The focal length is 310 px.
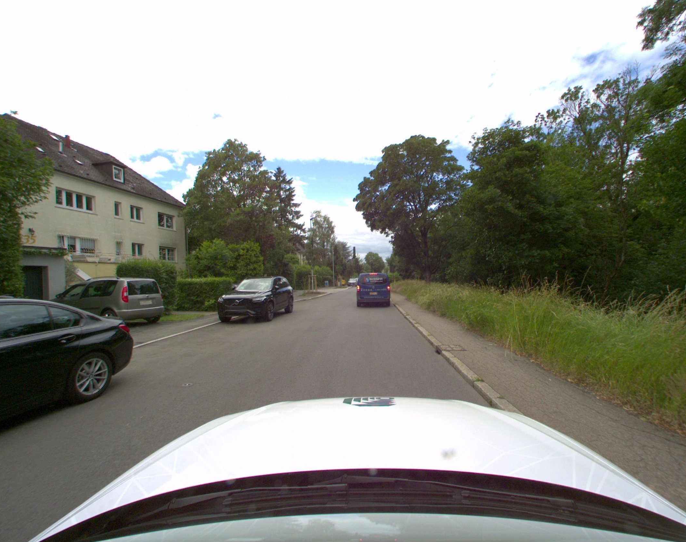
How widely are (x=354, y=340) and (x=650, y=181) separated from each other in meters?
10.8

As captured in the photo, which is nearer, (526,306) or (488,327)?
(526,306)

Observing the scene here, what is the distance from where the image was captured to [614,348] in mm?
3699

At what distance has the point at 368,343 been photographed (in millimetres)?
7273

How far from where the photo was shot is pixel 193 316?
13.5m

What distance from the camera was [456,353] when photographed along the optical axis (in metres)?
5.76

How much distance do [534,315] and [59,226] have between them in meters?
26.3

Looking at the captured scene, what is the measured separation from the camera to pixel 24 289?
9713 millimetres

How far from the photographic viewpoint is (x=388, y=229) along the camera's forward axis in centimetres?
3848

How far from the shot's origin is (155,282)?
37.8 feet

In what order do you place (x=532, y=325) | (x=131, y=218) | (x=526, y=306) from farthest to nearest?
1. (x=131, y=218)
2. (x=526, y=306)
3. (x=532, y=325)

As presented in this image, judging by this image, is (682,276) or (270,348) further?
(682,276)

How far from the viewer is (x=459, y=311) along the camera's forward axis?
32.8 ft

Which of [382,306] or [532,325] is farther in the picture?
[382,306]

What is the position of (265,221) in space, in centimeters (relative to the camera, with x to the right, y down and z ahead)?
(-647, -418, 2740)

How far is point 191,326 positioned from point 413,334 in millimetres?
7454

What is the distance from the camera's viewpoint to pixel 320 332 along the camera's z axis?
919cm

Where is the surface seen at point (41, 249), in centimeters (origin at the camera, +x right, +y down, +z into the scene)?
(-1110, -77, 1247)

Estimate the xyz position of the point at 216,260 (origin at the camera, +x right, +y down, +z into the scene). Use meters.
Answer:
(-9.44, -0.80, 24.42)

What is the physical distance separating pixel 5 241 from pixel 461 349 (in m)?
12.5

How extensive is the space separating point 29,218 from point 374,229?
3364 cm

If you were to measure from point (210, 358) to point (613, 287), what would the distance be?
2167 centimetres

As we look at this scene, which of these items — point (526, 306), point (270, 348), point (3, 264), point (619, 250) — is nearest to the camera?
point (526, 306)
